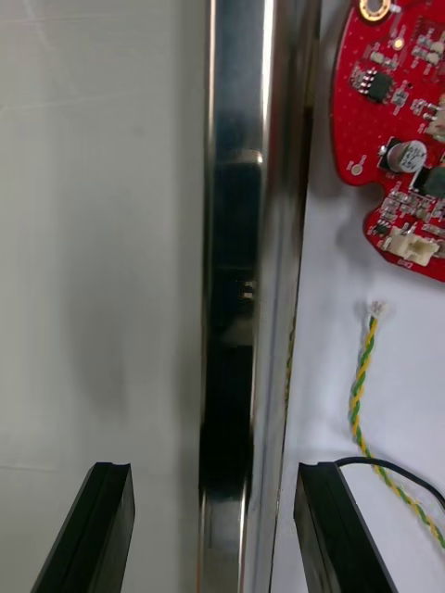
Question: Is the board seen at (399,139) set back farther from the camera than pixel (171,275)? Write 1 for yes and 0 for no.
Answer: 0

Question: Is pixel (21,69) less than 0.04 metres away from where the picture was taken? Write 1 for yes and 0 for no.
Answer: 0

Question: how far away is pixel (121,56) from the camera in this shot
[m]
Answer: Looks like 0.089 metres.

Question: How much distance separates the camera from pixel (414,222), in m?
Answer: 0.084 metres, roughly.

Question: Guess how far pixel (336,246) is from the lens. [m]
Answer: Around 0.097 metres.

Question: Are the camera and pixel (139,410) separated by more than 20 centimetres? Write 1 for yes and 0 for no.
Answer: 0

